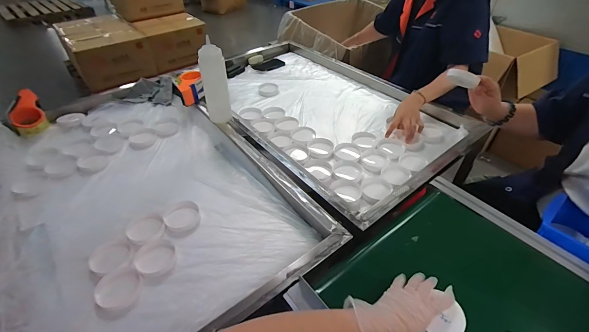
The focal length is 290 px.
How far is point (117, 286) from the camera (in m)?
0.541
